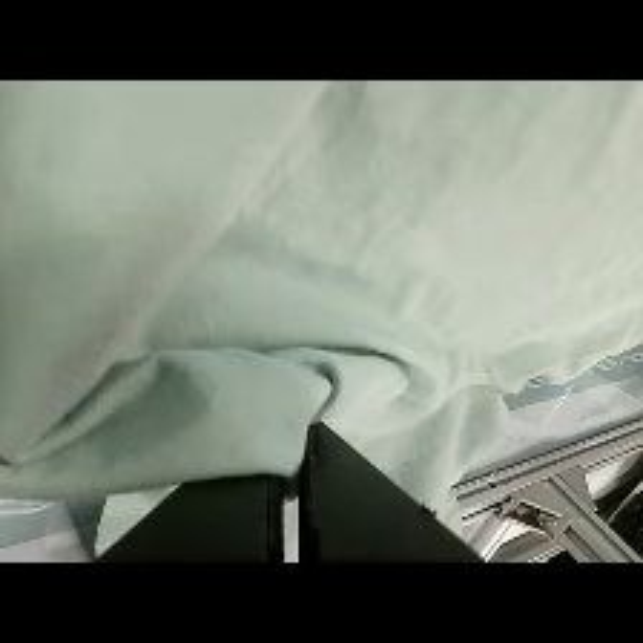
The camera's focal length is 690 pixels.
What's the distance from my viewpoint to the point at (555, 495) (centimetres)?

~39.7 cm

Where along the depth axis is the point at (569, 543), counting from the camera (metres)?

~0.397 m

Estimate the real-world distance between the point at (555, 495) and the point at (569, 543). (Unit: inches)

~1.1 in

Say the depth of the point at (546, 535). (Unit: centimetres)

~40.7 cm

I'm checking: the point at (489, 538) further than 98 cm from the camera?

No

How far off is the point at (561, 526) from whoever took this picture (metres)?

~0.397 m

